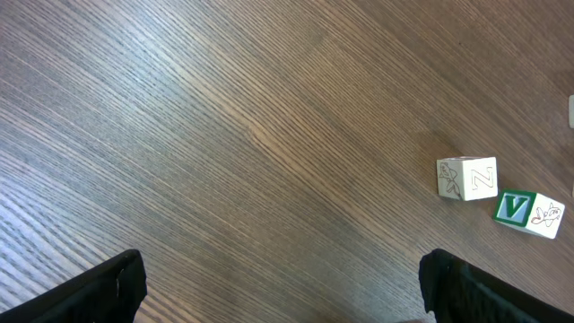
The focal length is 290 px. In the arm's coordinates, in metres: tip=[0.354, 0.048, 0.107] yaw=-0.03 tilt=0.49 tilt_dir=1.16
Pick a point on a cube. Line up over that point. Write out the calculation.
Cube: at (529, 212)
Spot straight below the gripper: (255, 207)
Offset right in the image ≈ 0.209 m
Offset up in the image ≈ -0.005 m
Image right, in the arm's axes = (cos(yaw), sin(yaw)) = (cos(-0.03), sin(-0.03)) = (1.000, -0.030)
Image up, in the arm's axes = (-sin(yaw), cos(yaw)) = (0.030, 1.000)
Move = offset right · image right + offset up · image up = 0.209 · (1.000, -0.030) + (-0.005) · (0.030, 1.000) = (0.209, -0.011) m
Target = tip + move = (0.354, 0.048) + (0.209, -0.011) = (0.563, 0.037) m
Distance to move = √(0.209² + (-0.011)²) = 0.209 m
Lined up before the move (within 0.02 m)? 0.209 ≥ 0.02, so no
